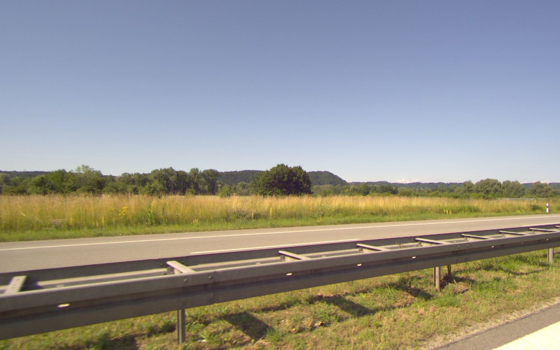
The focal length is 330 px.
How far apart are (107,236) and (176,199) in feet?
31.8

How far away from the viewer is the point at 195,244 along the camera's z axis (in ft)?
30.5

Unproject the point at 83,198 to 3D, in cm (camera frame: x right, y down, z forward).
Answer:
(-1067, 123, 1781)

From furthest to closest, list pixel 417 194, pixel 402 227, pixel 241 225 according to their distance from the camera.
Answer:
pixel 417 194, pixel 241 225, pixel 402 227

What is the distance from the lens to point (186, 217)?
751 inches

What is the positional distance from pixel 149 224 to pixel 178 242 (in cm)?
708

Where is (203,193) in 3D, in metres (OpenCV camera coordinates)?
(-4.88, 1.13, 21.02)

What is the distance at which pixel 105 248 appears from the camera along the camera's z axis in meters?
8.82

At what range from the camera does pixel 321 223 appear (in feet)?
56.6

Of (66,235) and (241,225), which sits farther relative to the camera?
(241,225)

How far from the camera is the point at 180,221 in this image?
18209 millimetres

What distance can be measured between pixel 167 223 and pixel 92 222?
3.59 m

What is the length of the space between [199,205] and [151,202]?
3.09m

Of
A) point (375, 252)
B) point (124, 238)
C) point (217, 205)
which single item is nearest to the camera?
point (375, 252)

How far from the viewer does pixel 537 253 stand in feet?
24.9

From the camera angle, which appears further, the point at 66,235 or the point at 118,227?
the point at 118,227

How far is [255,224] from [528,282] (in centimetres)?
1265

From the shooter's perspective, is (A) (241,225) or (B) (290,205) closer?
(A) (241,225)

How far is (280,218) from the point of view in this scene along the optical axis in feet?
60.4

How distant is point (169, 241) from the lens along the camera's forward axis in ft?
32.8

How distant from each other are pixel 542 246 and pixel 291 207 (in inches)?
650

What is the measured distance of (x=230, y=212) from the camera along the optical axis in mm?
20257

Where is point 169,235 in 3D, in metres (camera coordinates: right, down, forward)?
(-3.99, 2.11, 11.86)
